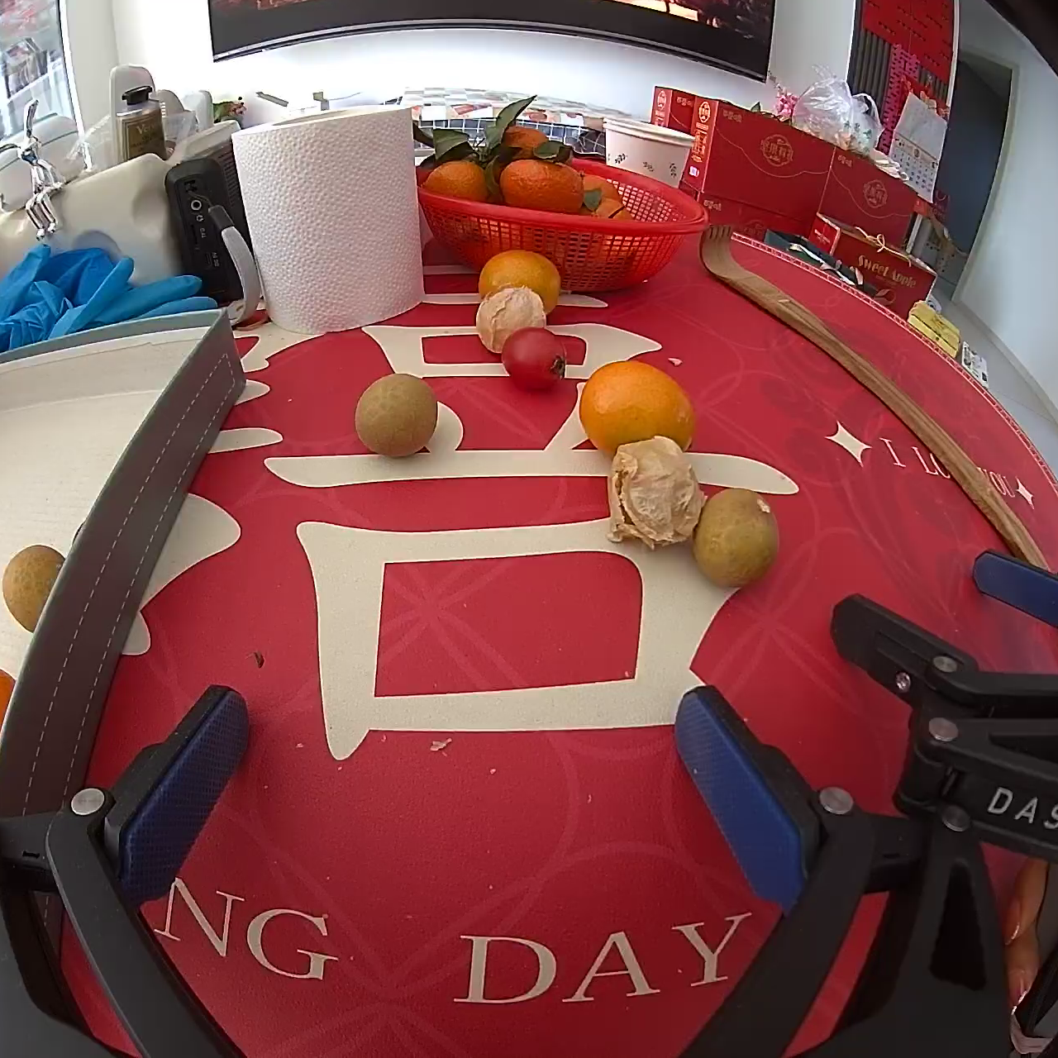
<question>Which one is more in the foreground, the brown round fruit at <397, 410> or the small red fruit at <535, 355>?</question>
<answer>the brown round fruit</answer>
<question>Distance between the small red fruit at <535, 355> and the paper towel roll at <328, 187> please
(in centimetres) No need to be exact.</question>
<answer>11 cm</answer>
